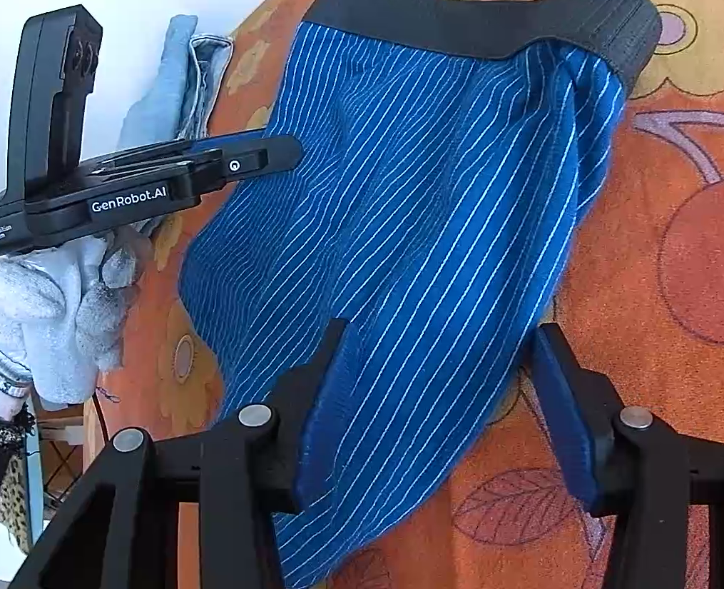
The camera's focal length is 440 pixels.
Input: When you look at this photo, can you tell me which of the two, the spot at <357, 72> or the spot at <223, 230>, is positioned farther away from the camera that took it?
Options: the spot at <357, 72> | the spot at <223, 230>
Output: the spot at <223, 230>
Input: Estimate, in the real 3D scene, the distance from the spot at <443, 239> to the spot at <210, 5>.
Options: 11 inches | 18 inches
Output: 18 inches
Input: What's the camera depth reading for the spot at <392, 513>?
Options: 5 inches | 9 inches
Output: 5 inches
Input: Along the viewing direction, how far away is the spot at <443, 239>?
Options: 5 inches | 8 inches
Output: 5 inches
Input: If you measured straight from the spot at <428, 522> to the spot at <223, 230> with a ruler, what would you get?
Options: 7 inches | 3 inches | 12 inches | 5 inches
Output: 7 inches
Input: From the camera, how far is the spot at <551, 117>?
Options: 4 inches | 2 inches | 1 inch
Output: 4 inches
